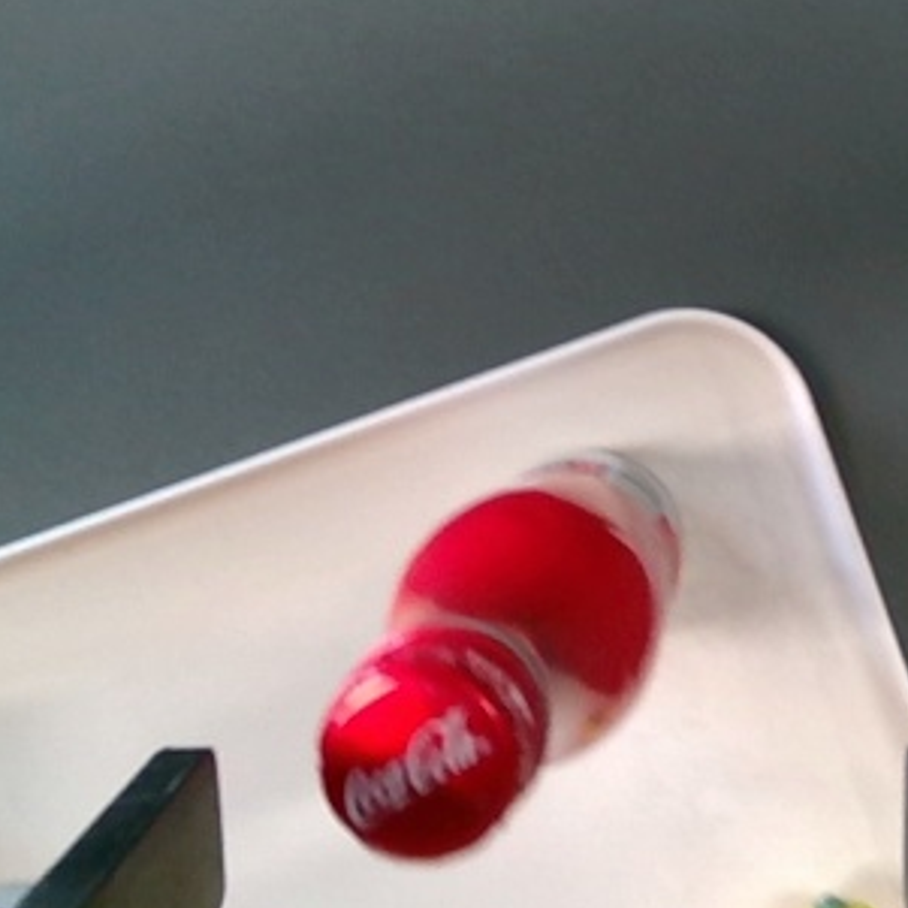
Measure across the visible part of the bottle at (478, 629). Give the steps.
Real span ≈ 4.6 cm
Edge pixels: (410, 561), (590, 740)
Span in pixels = √((590 − 410)² + (740 − 561)²) = 254 px
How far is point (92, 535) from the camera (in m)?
0.331
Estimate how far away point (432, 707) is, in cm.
16.0
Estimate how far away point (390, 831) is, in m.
0.161
